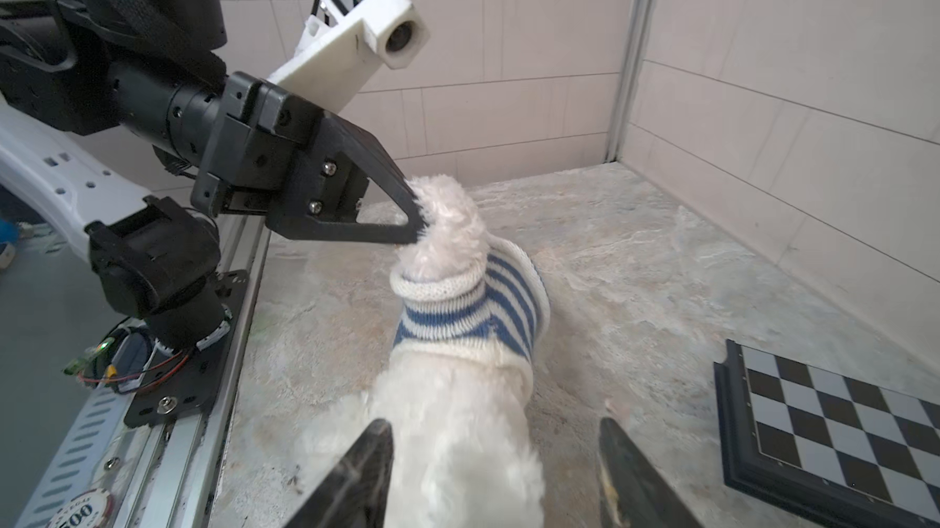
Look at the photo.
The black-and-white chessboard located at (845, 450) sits 0.368 metres from the gripper's fingertips.
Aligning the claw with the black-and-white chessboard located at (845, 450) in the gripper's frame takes 0.295 metres right and 0.185 metres down.
